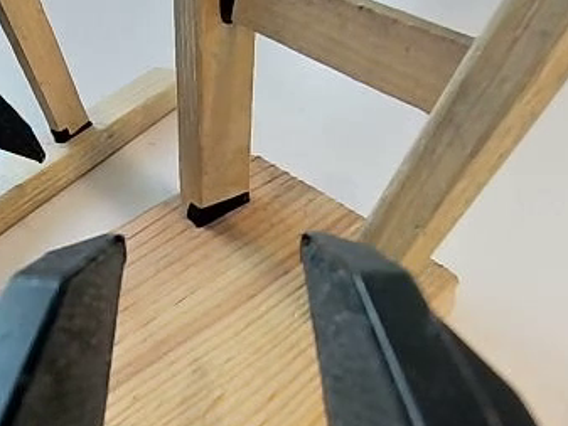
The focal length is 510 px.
the camera and the upright legs seen at <213, 5> less than 10 inches apart? Return JSON.

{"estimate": true}

the camera and the spot at <19, 335> less than 4.3 inches apart? Return JSON.

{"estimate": true}

the camera and the spot at <523, 22> less than 3 inches apart? Return JSON.

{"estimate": false}

